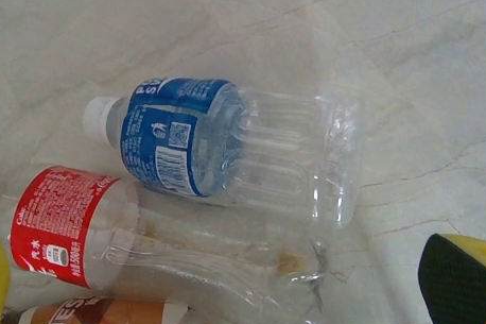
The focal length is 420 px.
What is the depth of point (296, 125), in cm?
18.8
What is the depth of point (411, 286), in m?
0.22
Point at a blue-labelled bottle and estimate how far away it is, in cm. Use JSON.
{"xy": [213, 141], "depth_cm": 20.1}
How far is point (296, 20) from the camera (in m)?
0.27
